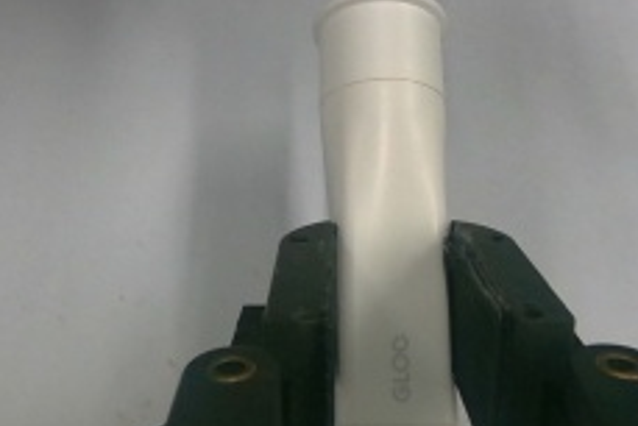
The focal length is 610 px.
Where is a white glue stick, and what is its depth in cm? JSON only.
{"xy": [377, 26], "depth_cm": 11.0}
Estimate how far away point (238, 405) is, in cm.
6.3
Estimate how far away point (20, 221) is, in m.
0.132
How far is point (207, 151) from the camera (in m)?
0.154
